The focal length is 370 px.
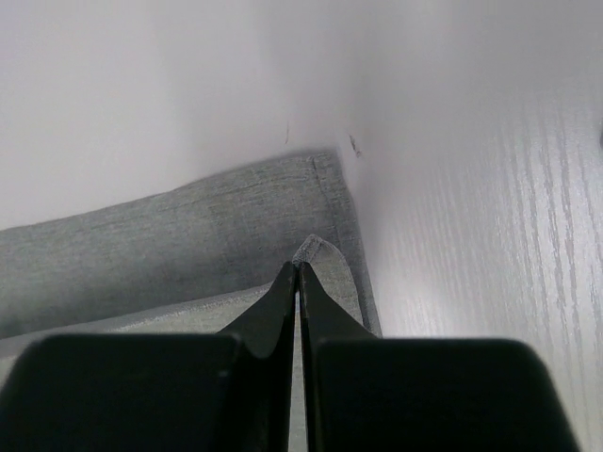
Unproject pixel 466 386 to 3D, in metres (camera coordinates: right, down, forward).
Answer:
(0.014, 0.013, 0.030)

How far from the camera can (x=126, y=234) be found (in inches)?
9.20

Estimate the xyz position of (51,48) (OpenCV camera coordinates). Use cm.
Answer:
(-14.9, -10.5, 21.6)

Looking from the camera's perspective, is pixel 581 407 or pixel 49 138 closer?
pixel 581 407

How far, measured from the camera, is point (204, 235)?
0.695ft

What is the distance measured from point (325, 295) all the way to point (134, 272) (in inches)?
6.98

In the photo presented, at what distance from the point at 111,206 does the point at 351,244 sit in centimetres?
15.4

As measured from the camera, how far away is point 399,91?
157 millimetres

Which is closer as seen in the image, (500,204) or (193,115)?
(500,204)

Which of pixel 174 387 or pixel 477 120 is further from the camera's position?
pixel 477 120

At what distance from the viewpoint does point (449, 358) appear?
3.2 cm

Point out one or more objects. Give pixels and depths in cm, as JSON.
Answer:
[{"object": "napkin", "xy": [188, 235], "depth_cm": 21.6}]

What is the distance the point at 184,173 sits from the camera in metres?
0.206

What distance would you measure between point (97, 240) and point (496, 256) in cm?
23.6

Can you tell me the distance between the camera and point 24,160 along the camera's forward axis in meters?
0.248

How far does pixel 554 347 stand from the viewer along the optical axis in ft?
0.533

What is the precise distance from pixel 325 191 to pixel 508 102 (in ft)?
0.279

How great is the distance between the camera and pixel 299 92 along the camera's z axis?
0.172m
